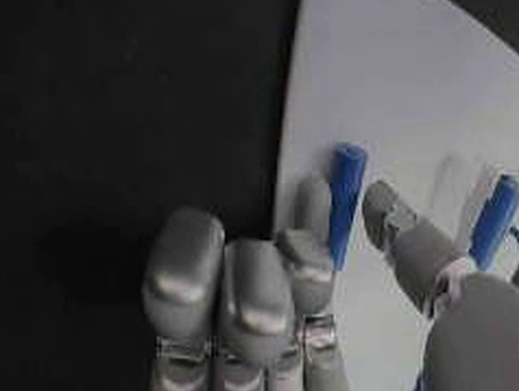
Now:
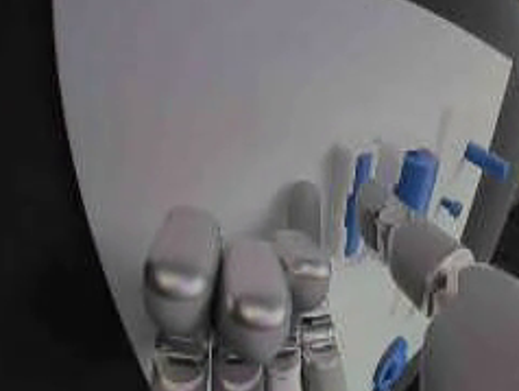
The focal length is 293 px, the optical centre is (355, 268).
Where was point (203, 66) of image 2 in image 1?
[386, 59]
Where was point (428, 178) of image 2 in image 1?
[512, 202]
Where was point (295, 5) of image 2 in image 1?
[449, 37]
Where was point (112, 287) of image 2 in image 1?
[273, 202]
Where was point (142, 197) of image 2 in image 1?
[321, 139]
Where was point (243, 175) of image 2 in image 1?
[389, 151]
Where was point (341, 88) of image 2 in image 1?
[464, 108]
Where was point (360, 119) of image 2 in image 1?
[471, 136]
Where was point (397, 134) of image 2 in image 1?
[492, 157]
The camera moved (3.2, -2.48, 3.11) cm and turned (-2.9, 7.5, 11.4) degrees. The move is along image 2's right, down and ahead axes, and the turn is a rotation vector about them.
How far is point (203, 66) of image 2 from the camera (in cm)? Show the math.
Match in image 1: (386, 59)
Lens distortion: too large to triangulate
Estimated depth ≈ 7.7 cm
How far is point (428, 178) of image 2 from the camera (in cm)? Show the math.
Match in image 1: (512, 202)
Lens distortion: too large to triangulate
Estimated depth ≈ 15.9 cm
